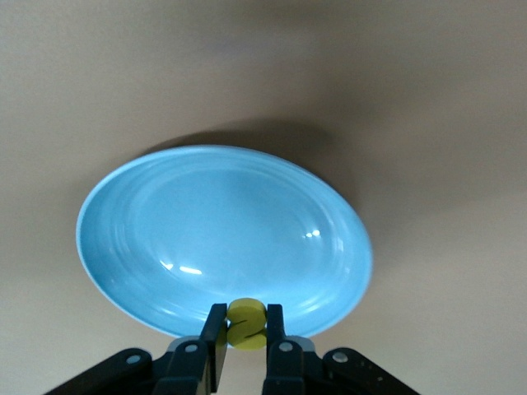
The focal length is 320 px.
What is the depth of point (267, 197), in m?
0.20
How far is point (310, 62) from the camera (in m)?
0.16
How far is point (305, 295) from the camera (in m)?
0.25
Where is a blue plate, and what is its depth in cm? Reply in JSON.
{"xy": [191, 228], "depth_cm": 22.1}
